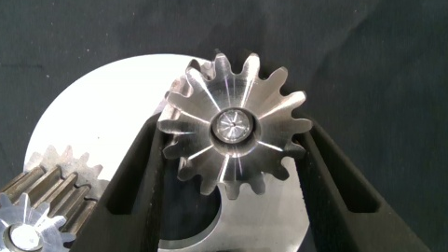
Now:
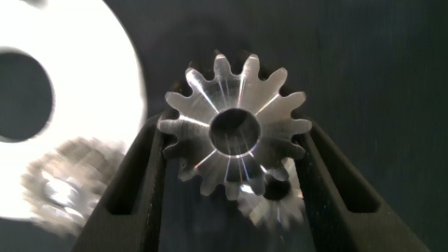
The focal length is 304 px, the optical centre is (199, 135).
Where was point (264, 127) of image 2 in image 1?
moved
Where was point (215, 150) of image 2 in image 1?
moved
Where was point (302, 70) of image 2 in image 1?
out of view
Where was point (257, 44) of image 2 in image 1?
[426, 203]
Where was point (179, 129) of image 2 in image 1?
moved
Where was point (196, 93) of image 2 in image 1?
moved
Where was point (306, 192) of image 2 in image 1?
on the gripper
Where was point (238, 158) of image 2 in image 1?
moved
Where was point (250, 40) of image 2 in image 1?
[420, 198]
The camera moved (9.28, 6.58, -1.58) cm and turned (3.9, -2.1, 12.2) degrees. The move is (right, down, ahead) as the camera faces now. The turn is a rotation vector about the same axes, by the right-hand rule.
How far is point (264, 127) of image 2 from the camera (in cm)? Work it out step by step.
In image 1: it moved, so can't triangulate
Depth by eye ≈ 9.7 cm
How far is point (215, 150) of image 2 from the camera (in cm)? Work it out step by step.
In image 1: it moved, so can't triangulate
Depth by eye ≈ 9.8 cm
